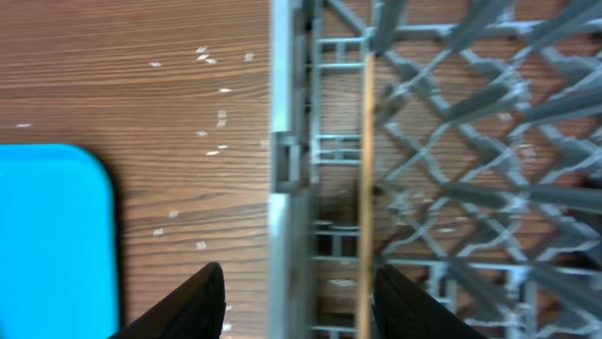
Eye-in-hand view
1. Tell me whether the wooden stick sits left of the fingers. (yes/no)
no
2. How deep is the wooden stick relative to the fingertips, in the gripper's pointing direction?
86 millimeters more.
